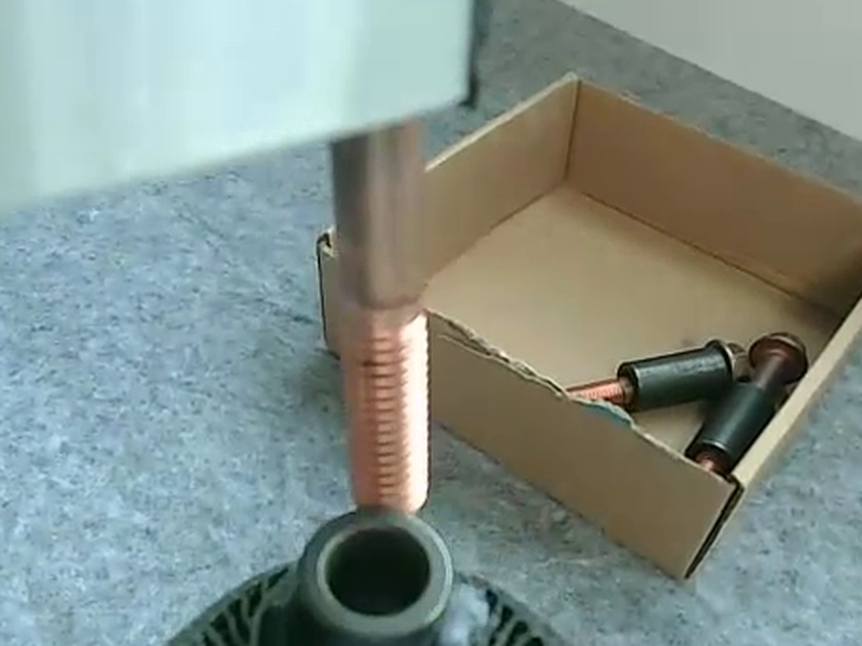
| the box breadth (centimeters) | 15.0 |
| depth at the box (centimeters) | 36.1 |
